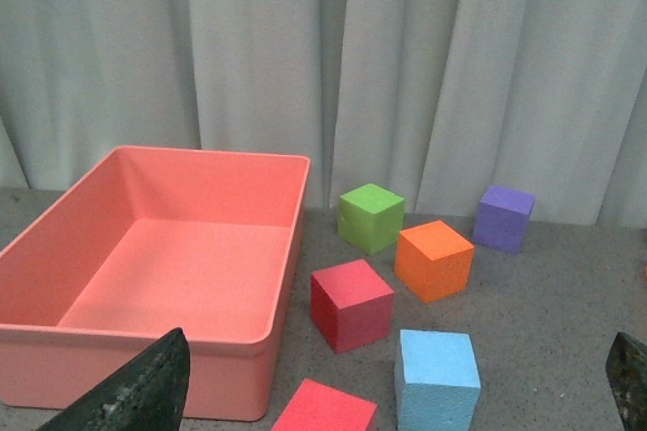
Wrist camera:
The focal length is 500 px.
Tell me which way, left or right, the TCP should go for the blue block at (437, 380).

right

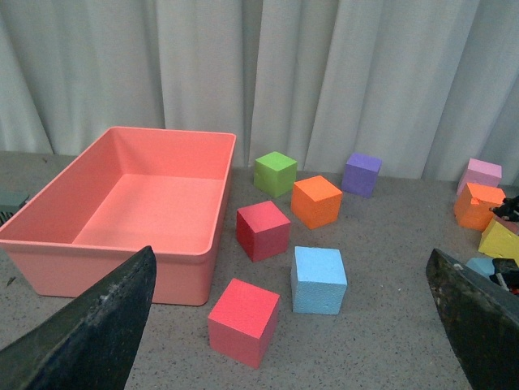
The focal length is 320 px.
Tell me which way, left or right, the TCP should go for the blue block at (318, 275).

right

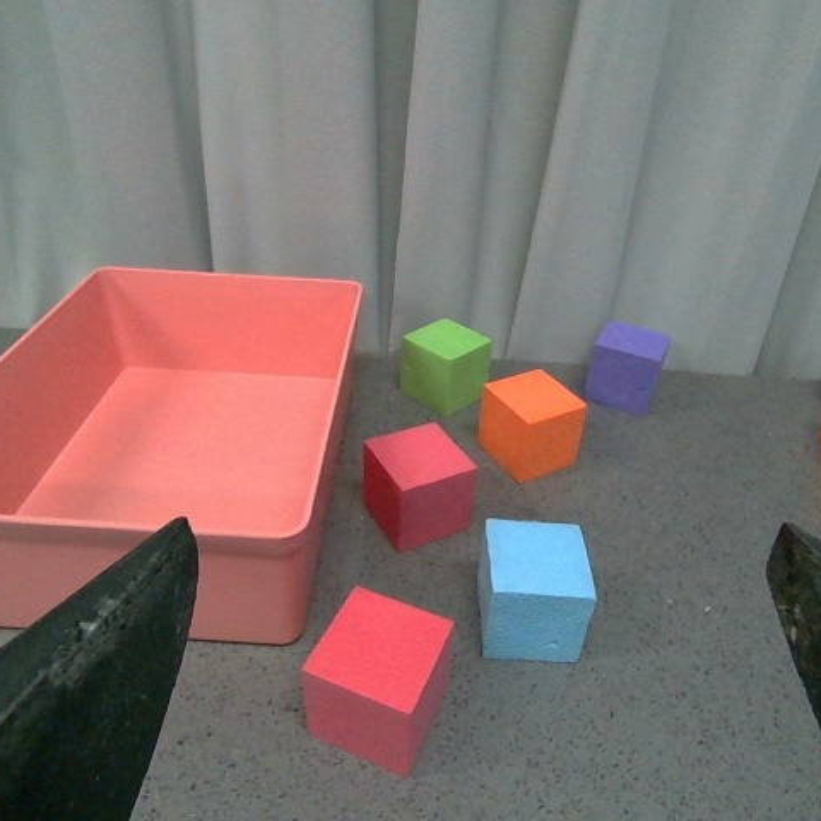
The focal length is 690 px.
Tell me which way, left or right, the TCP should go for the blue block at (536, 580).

right

